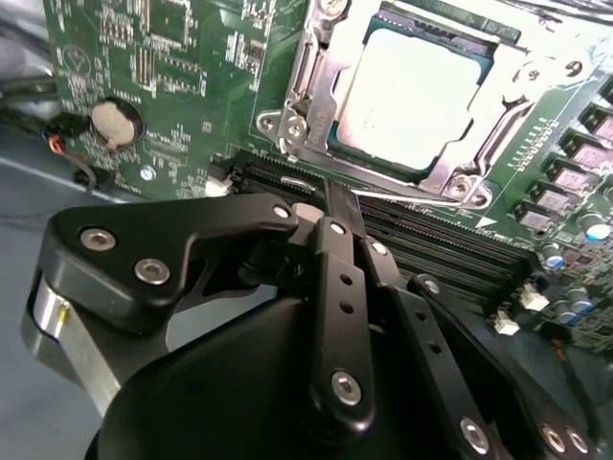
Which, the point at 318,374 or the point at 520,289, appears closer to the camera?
the point at 318,374

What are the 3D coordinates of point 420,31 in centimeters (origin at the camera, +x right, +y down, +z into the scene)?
(3.7, -6.3, 12.2)

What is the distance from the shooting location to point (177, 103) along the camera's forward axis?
162 millimetres

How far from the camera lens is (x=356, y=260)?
12.5cm

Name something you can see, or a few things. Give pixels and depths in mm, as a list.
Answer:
- cpu (407, 96): 133 mm

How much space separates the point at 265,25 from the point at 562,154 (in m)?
0.121

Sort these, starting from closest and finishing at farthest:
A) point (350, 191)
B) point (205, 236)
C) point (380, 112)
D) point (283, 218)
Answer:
point (205, 236), point (283, 218), point (380, 112), point (350, 191)

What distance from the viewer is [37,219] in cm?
17.0

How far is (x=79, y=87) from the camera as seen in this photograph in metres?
0.167

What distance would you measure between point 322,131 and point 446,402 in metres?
0.106

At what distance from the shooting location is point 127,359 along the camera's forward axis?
0.067 metres

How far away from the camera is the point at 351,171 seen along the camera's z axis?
0.533ft

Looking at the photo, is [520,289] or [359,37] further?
[520,289]

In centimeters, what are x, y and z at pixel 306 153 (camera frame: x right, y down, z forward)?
(0.1, -3.1, 16.0)

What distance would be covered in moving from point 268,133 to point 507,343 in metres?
0.157

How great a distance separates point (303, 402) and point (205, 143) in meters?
0.135

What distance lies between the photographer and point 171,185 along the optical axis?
0.190 m

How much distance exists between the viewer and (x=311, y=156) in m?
0.160
